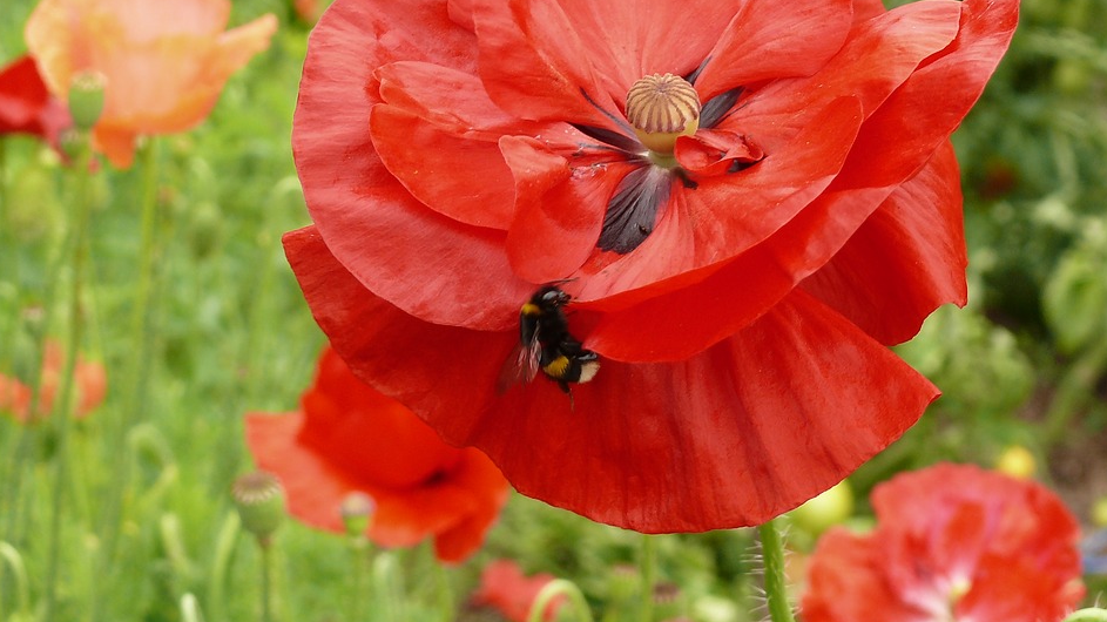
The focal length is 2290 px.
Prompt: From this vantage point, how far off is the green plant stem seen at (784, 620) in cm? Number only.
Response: 30.1

